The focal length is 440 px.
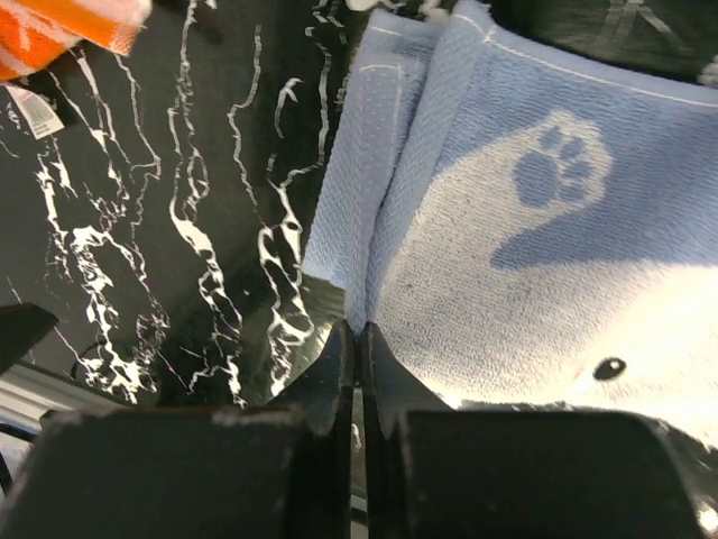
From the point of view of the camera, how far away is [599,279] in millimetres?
174

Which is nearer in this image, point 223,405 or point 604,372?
point 604,372

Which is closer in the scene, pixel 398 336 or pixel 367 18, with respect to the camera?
pixel 367 18

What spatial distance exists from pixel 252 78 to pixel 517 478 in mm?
202

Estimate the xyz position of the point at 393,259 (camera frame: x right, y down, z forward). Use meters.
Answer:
(0.012, -0.006, 0.184)

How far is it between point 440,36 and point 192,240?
170mm

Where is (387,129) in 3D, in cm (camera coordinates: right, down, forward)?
(0.9, -5.4, 16.4)

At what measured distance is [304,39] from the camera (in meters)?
0.18

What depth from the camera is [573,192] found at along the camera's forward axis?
6.52 inches

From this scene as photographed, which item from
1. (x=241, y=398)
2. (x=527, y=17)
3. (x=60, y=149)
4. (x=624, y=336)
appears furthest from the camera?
(x=241, y=398)

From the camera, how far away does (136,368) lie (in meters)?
0.33

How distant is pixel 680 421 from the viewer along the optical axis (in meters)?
0.21

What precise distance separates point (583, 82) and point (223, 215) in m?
0.18

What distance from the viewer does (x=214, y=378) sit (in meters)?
0.31

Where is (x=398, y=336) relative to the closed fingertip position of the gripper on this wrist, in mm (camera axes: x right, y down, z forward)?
(18, 9, 50)

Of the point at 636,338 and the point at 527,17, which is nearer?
the point at 527,17

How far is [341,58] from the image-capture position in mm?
180

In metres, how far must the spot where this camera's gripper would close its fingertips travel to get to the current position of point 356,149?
0.07

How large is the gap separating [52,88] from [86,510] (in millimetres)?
268

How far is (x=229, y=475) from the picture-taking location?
0.03 metres

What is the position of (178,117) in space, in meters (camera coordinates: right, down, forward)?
(-0.091, -0.077, 0.214)

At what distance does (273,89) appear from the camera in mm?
195

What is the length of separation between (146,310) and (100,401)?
0.14 meters

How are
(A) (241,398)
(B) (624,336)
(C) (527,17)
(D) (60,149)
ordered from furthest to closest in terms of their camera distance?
(A) (241,398) → (D) (60,149) → (B) (624,336) → (C) (527,17)

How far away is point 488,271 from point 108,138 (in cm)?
20.7

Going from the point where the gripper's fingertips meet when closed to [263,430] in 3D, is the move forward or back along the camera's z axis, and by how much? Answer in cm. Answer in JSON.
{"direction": "back", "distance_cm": 11.6}

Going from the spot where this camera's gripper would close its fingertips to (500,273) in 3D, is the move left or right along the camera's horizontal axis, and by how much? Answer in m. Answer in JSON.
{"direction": "right", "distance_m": 0.059}
